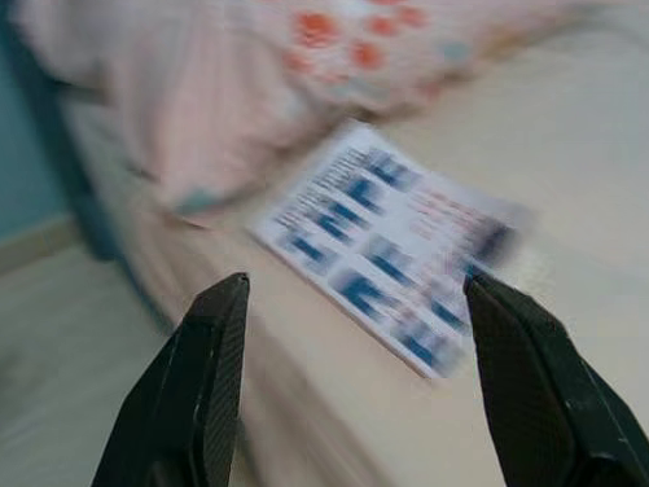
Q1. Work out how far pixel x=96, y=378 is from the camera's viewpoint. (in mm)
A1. 825 millimeters

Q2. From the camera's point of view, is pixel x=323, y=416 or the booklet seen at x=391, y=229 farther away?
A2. The booklet seen at x=391, y=229

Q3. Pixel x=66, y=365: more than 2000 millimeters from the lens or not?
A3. No

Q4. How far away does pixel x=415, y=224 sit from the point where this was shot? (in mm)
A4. 432 millimeters

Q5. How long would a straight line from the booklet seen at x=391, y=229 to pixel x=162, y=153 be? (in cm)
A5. 19.3 centimeters

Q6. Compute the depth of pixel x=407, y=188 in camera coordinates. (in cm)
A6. 44.8 centimeters

